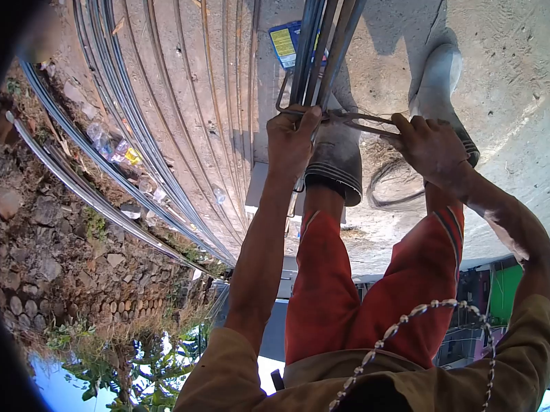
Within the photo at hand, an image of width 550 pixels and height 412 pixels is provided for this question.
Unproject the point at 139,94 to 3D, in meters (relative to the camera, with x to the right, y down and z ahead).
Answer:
(-0.494, -0.382, 0.557)

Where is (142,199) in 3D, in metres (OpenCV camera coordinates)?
(-1.060, -0.047, 1.453)

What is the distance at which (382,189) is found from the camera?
97.7 centimetres

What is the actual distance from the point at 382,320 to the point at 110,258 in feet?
8.432

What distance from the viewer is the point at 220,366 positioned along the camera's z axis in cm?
16.9

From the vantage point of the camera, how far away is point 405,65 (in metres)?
0.359

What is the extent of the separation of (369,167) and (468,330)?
820.1 centimetres

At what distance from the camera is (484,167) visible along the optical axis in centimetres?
58.3

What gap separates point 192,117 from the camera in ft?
2.206

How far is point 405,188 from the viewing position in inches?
36.59

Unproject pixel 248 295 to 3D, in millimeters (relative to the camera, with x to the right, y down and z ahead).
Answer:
(-40, 125, 280)

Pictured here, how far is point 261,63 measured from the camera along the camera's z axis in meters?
0.457

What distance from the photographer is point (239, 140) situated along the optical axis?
0.753 metres

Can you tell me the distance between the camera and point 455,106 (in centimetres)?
40.6
